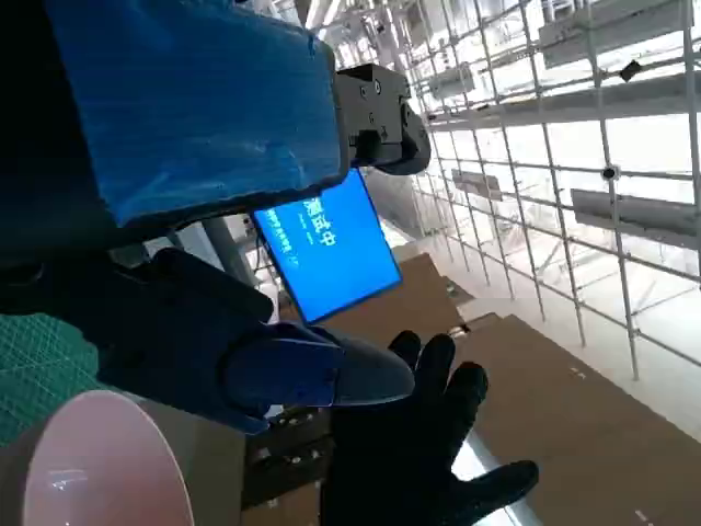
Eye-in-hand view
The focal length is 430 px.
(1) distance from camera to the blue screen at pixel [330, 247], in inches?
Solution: 51.1in.
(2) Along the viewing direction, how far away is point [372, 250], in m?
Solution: 1.334m.
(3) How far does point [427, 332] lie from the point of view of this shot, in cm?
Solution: 408.4cm.
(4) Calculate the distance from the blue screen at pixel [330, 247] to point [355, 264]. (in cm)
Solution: 9.8cm.
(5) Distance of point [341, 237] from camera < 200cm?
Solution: Yes.
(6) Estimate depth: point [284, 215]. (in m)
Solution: 1.241m.
